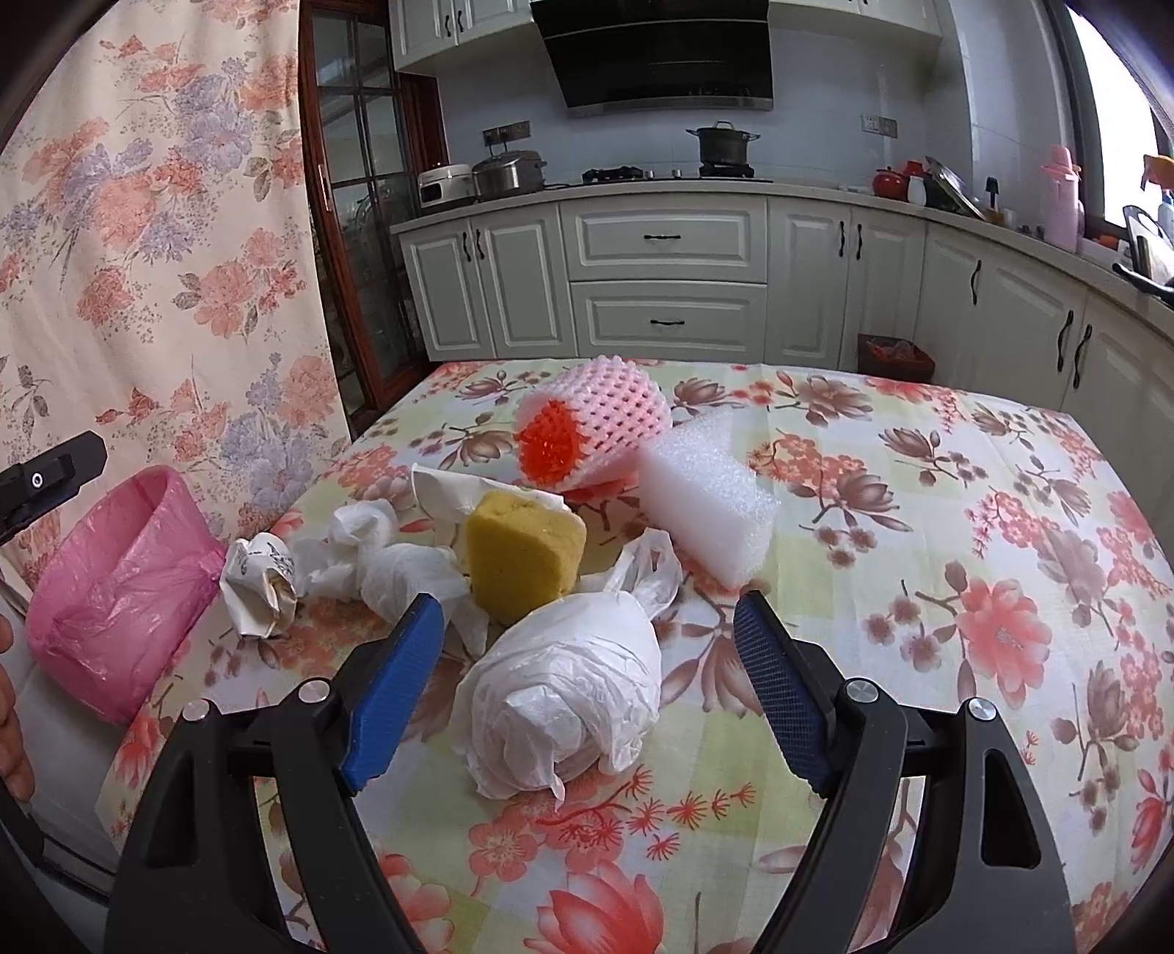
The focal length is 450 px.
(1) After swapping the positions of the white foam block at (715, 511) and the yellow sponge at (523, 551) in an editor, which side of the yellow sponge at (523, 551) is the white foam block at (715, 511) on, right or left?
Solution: Left.
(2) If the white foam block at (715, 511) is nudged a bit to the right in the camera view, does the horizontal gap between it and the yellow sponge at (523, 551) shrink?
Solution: No.
